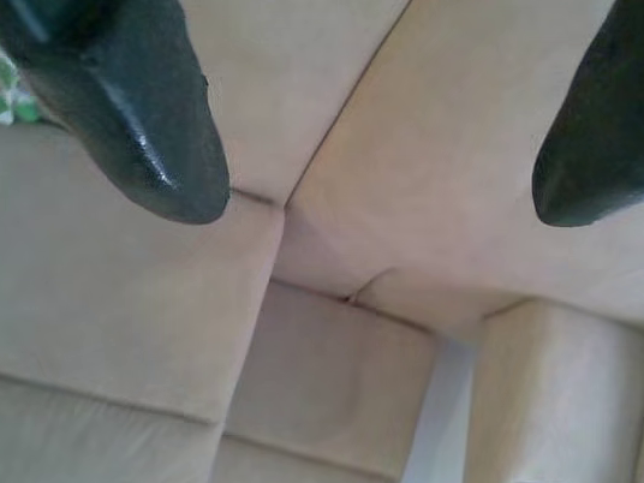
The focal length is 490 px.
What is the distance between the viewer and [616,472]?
2.807 feet

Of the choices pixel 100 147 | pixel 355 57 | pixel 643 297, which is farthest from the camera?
pixel 643 297

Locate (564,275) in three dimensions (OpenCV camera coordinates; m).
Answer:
(0.423, 0.060, 0.835)

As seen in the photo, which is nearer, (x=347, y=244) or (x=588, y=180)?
(x=588, y=180)

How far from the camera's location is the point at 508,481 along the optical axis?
2.734 ft

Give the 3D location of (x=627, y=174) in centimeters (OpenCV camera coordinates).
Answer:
(4.7, -1.0, 7.3)

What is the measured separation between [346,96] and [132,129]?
21.10 inches

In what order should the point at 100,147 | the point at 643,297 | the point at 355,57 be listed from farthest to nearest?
the point at 643,297 → the point at 355,57 → the point at 100,147

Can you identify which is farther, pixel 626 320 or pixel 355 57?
pixel 626 320

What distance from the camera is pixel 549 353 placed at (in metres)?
0.887

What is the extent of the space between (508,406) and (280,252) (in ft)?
1.735

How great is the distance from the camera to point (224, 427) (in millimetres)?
867

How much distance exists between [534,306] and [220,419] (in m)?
0.614

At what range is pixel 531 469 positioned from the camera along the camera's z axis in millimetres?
844

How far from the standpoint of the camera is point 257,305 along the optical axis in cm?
86.0

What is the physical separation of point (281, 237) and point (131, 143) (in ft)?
2.801

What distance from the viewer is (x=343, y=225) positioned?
86.2 centimetres

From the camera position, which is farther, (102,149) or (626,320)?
(626,320)

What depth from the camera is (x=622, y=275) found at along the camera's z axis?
804mm

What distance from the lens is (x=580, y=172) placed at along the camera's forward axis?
0.273 feet

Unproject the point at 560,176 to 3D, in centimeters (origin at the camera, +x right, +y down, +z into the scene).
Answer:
(4.5, -1.2, 9.0)

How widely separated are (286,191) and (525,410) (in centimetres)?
58.5
